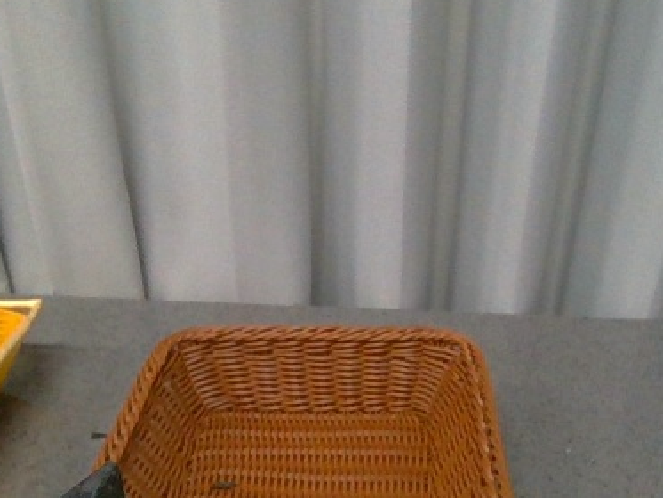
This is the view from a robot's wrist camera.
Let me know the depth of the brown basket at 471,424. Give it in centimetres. About 44.9 cm.
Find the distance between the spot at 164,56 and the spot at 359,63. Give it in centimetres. Looks like 17.0 cm.
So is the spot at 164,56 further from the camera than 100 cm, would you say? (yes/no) No
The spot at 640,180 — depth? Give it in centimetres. About 64.9 cm from the camera.
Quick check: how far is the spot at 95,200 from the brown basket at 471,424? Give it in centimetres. The distance is about 42.1 cm.
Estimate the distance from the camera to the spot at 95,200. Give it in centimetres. 68.0 cm from the camera.
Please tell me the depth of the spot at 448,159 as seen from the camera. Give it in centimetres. Roughly 68.6 cm.
